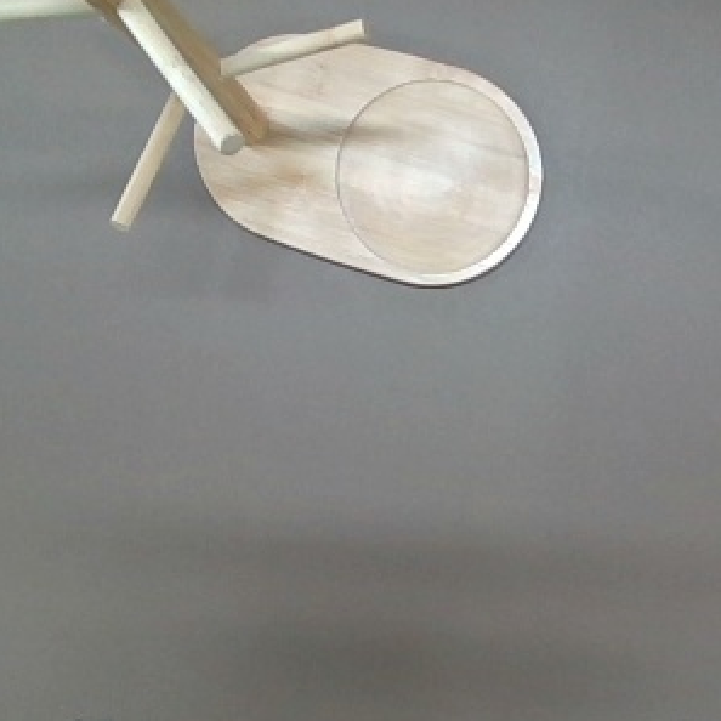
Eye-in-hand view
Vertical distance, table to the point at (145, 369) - 0.00 meters
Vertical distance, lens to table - 0.60 meters
